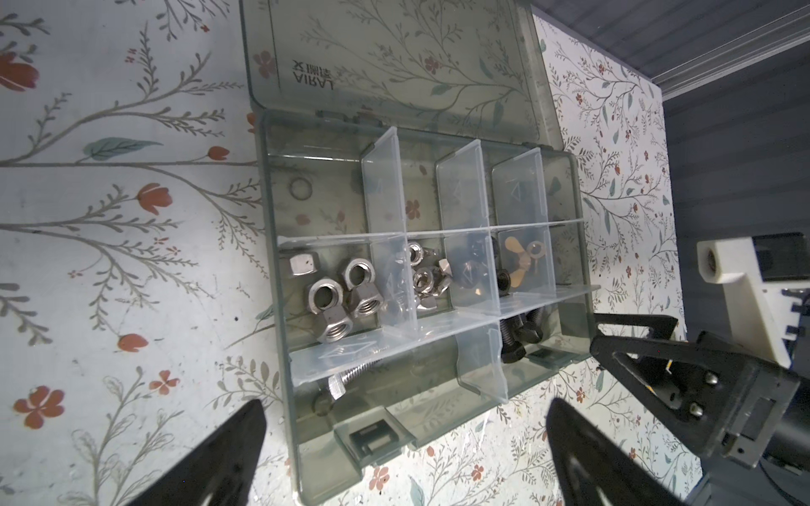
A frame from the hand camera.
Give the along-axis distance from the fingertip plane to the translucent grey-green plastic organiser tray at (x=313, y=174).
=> The translucent grey-green plastic organiser tray at (x=313, y=174) is 147 mm ahead.
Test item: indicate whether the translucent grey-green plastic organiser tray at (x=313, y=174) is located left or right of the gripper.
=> Left.
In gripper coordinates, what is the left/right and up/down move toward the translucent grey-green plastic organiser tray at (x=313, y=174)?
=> In the gripper frame, pointing the fingers straight at the translucent grey-green plastic organiser tray at (x=313, y=174) calls for a shift of 64 mm left and 43 mm up.
